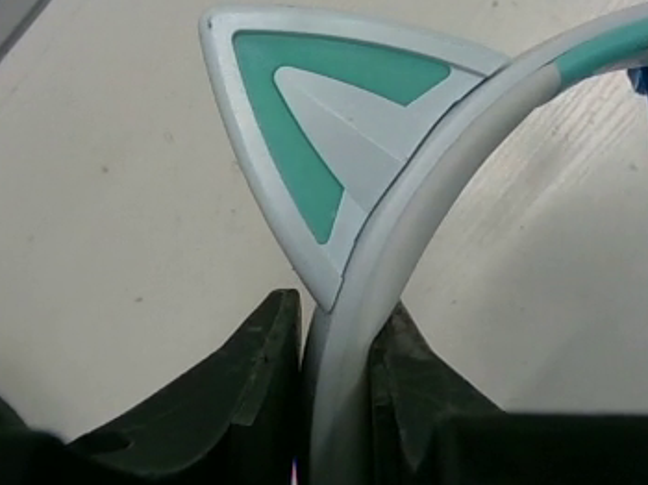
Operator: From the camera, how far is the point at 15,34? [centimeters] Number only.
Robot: 46.2
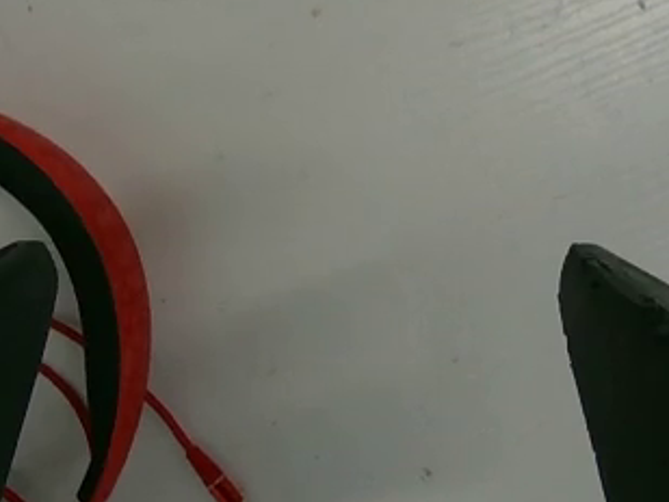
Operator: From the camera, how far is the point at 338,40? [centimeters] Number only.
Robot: 26.2
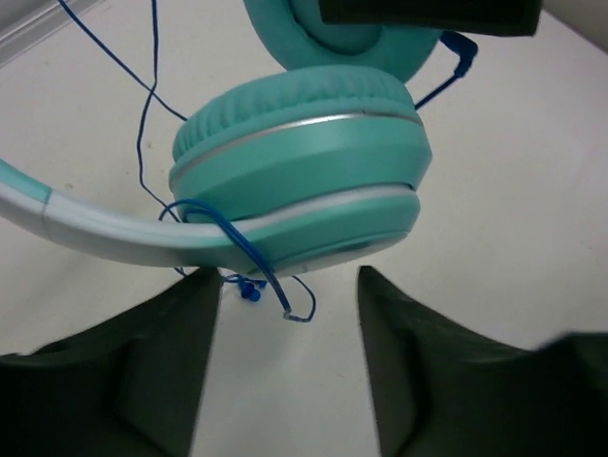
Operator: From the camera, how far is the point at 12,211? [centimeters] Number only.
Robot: 9.5
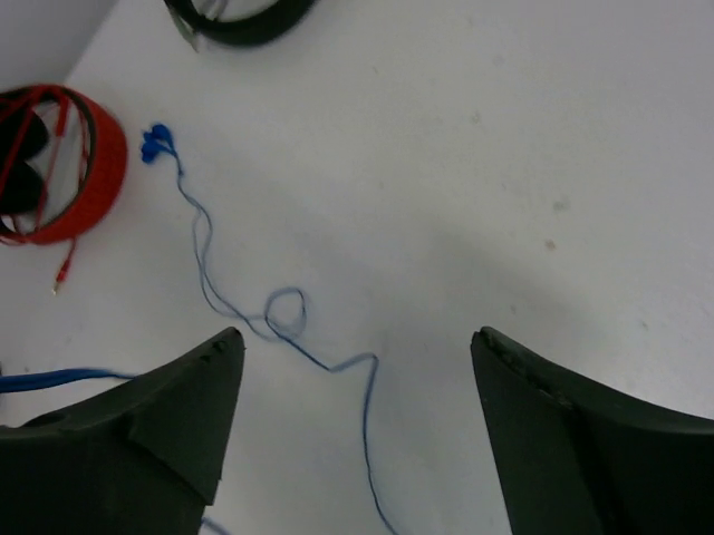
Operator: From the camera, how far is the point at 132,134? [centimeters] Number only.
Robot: 45.9
